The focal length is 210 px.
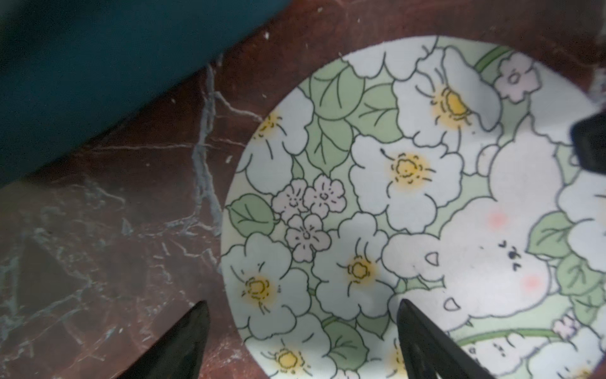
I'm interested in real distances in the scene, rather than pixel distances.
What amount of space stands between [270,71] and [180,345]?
0.10 m

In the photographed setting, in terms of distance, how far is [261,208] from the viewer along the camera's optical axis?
0.325ft

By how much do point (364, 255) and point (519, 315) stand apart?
74 millimetres

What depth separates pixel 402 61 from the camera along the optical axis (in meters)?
0.09

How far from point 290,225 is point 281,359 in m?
0.07

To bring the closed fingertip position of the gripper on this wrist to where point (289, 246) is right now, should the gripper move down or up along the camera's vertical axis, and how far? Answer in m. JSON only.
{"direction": "up", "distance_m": 0.025}

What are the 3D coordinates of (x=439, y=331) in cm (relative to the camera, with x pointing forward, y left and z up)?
(7.4, -4.8, -4.7)

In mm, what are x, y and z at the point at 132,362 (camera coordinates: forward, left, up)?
(120, 97, -93)

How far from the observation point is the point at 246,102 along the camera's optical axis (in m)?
0.10

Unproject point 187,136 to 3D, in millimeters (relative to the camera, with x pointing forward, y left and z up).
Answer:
(101, 55, 23)

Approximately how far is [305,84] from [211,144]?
0.05m

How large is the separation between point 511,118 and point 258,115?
10.5cm

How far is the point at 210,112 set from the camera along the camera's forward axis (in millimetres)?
98

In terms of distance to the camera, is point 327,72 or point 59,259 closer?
point 327,72

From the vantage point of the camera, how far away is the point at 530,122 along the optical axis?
85 millimetres

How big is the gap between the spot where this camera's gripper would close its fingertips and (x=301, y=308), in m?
0.009

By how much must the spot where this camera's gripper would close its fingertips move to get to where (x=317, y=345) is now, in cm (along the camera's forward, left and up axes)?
(1.0, -0.7, -2.2)

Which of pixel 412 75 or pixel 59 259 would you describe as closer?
pixel 412 75

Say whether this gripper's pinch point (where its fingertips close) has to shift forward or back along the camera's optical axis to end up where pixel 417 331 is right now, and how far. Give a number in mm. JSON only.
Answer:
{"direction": "back", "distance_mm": 17}

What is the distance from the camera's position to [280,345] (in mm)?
107

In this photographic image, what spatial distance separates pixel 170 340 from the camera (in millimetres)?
71

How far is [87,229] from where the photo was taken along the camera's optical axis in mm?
112

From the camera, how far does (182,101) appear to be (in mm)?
99
